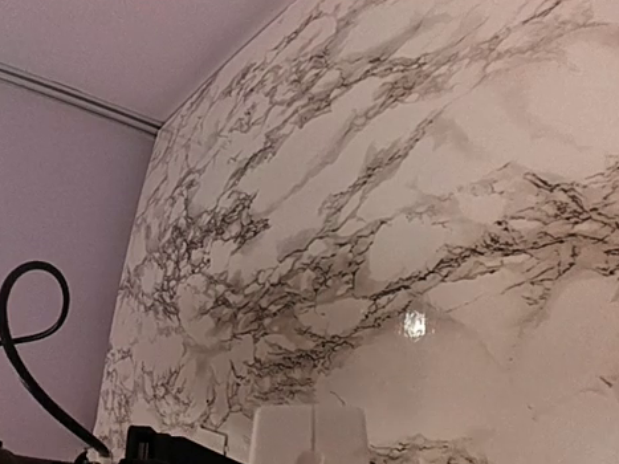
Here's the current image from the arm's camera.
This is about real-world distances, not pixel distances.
measured distance the point at 313,70 to the point at 318,230: 19 cm
the point at 350,415 depth estimate: 7 cm
the point at 318,230 camera distance: 36 cm
